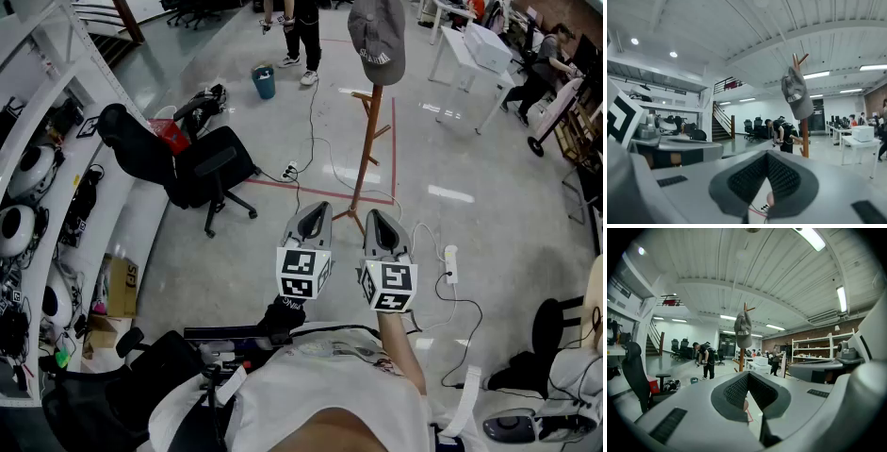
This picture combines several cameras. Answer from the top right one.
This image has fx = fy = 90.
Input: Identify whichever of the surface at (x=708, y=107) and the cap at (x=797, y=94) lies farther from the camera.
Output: surface at (x=708, y=107)
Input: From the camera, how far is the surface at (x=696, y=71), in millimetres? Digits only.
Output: 2681
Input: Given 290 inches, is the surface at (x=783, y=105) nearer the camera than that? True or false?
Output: true
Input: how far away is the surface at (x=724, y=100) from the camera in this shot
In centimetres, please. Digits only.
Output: 572.0
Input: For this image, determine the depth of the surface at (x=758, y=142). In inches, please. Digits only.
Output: 149.7
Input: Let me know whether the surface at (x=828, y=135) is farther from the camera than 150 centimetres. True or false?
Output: true
